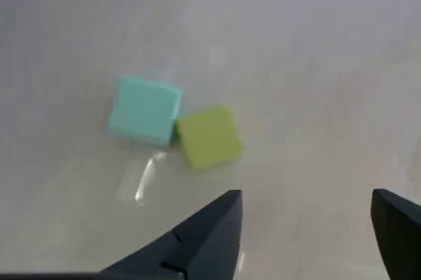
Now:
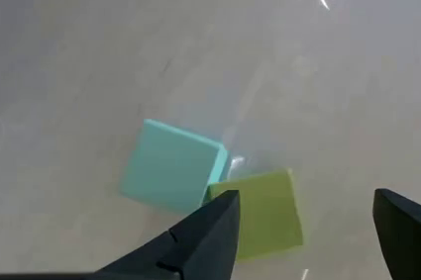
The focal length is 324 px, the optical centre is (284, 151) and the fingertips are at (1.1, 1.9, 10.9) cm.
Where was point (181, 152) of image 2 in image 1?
[151, 98]
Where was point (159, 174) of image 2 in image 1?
[138, 115]
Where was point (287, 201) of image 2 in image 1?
[228, 127]
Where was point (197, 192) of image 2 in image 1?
[165, 125]
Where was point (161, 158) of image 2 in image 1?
[138, 103]
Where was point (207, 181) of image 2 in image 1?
[171, 116]
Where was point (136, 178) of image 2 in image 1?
[121, 119]
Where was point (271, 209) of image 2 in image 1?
[217, 132]
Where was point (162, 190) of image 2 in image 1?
[141, 125]
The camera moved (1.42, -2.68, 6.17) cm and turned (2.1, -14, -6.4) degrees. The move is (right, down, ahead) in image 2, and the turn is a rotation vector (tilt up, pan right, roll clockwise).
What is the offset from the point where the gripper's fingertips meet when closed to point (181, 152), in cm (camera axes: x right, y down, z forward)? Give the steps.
In image 1: (151, 98)
Lens distortion: small
Corrected for the turn = (151, 98) rotated by (-2.1, 14, 6.4) degrees = (242, 104)
Parallax in x = 242 - 181 = 61 px
Pixels from centre = 242 - 284 = -42 px
Depth = (focal length * move right - pixels from centre * move ahead) / parallax = (324 * 1.42 - (-42) * 6.17) / 61 = (460.08 - (-259.14)) / 61 = 719.22 / 61 = 11.8 cm
Right of the camera = (x - centre x) * depth / focal length = (181 - 284) * 11.8 / 324 = -3.8 cm
Down from the camera = (y - centre y) * depth / focal length = (152 - 151) * 11.8 / 324 = 0.0 cm
From the fingertips = (right, down, depth) - fingertips = (-3.8, 0.0, 11.8) - (1.1, 1.9, 10.9) = (-4.9, -1.9, 0.9) cm
Between the fingers? maybe
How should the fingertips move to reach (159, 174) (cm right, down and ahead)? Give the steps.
In image 1: (138, 115)
Lens distortion: small
Corrected for the turn = (138, 115) rotated by (-2.1, 14, 6.4) degrees = (229, 119)
Parallax in x = 229 - 159 = 70 px
Pixels from centre = 229 - 284 = -55 px
Depth = (focal length * move right - pixels from centre * move ahead) / parallax = (324 * 1.42 - (-55) * 6.17) / 70 = (460.08 - (-339.35)) / 70 = 799.43 / 70 = 11.4 cm
Right of the camera = (x - centre x) * depth / focal length = (159 - 284) * 11.4 / 324 = -4.4 cm
Down from the camera = (y - centre y) * depth / focal length = (174 - 151) * 11.4 / 324 = 0.8 cm
From the fingertips = (right, down, depth) - fingertips = (-4.4, 0.8, 11.4) - (1.1, 1.9, 10.9) = (-5.5, -1.1, 0.5) cm
Between the fingers? no
